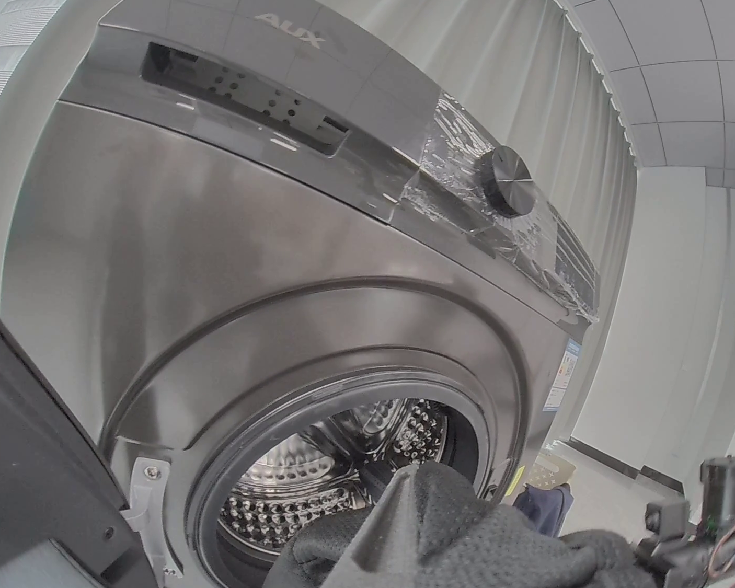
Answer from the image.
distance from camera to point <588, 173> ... 47.6 inches
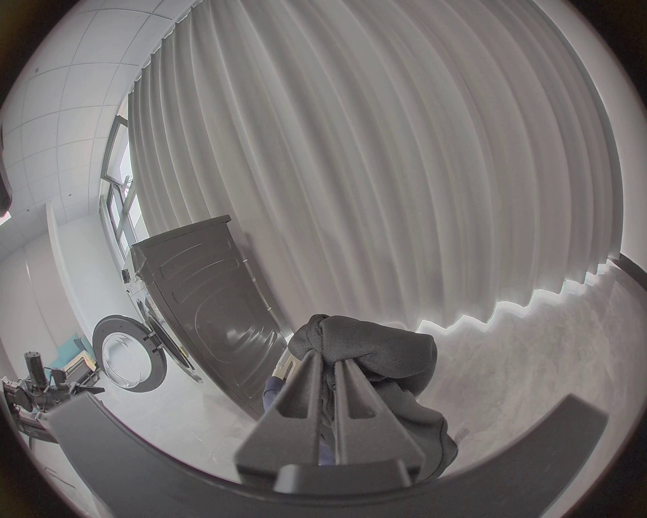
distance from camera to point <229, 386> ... 19.2 inches
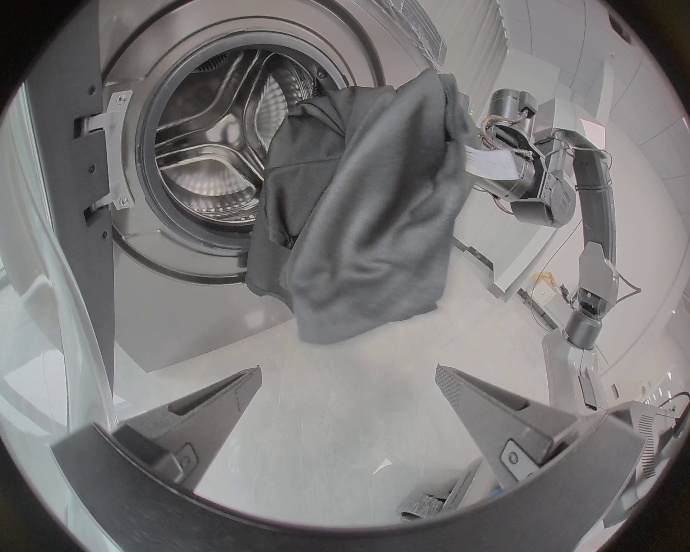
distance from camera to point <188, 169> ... 13.3 inches
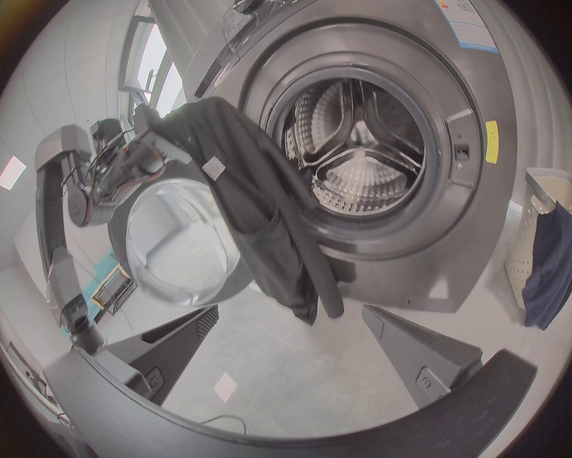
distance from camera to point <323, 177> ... 23.6 inches
